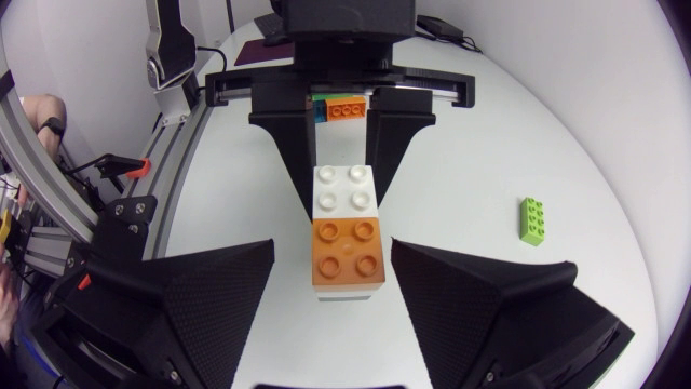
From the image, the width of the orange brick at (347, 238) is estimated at 30 mm.
